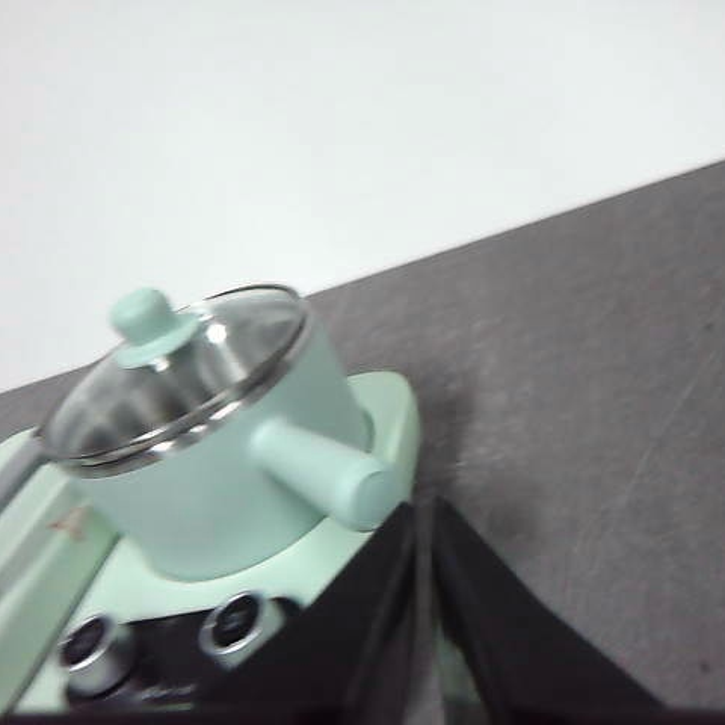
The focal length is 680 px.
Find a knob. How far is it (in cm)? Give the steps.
Location: (97, 653)
Edges: (87, 620), (110, 689)
Apparent size = sqrt((110 - 87)^2 + (689 - 620)^2) = 73 px
Actual size: about 3.6 cm
Depth = focal length * actual size / apparent size = 680 * 3.6 / 73 = 33.5 cm
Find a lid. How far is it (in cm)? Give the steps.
Location: (191, 361)
Edges: (46, 452), (272, 285)
Apparent size = sqrt((272 - 46)^2 + (452 - 285)^2) = 281 px
Actual size: about 15.2 cm
Depth = focal length * actual size / apparent size = 680 * 15.2 / 281 = 36.8 cm
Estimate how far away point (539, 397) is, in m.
0.473
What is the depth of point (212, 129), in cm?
73.3
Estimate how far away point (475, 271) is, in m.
0.688
